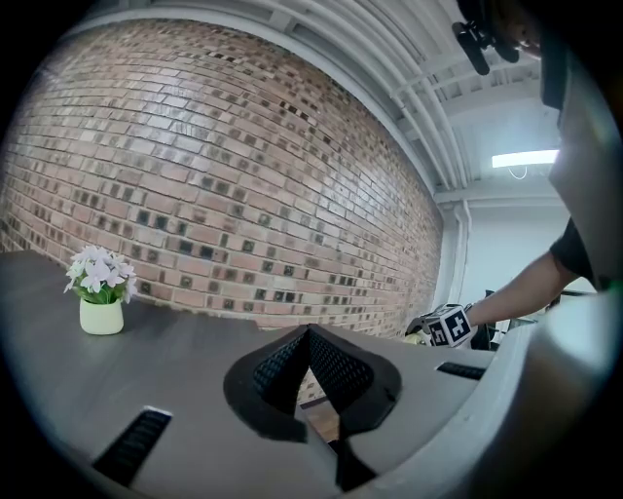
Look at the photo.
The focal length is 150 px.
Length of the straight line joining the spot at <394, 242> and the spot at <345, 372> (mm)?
Straight line: 1277 millimeters.
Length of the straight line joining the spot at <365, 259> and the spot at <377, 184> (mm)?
Straight line: 557 millimeters.
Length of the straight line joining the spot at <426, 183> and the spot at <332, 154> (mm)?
Straight line: 1801 millimeters.
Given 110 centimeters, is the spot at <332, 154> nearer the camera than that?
yes
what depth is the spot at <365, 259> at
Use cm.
Depth: 93.4 centimeters.
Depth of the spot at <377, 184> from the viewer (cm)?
It's roughly 97.7 centimeters from the lens.
